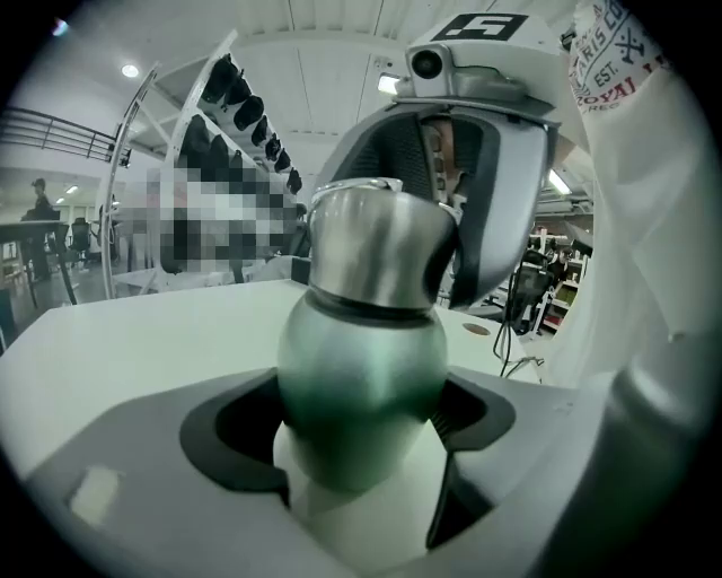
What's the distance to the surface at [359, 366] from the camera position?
2.4 inches
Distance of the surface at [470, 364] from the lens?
7.7 inches
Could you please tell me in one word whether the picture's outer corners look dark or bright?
Dark
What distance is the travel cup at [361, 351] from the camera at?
2.5 inches
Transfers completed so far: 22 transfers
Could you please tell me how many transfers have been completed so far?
So far, 22 transfers have been completed.
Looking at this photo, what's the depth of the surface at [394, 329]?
2.6 inches
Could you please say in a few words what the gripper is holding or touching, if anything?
A green and silver metallic container
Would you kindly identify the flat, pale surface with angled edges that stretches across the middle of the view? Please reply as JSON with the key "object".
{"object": "table"}
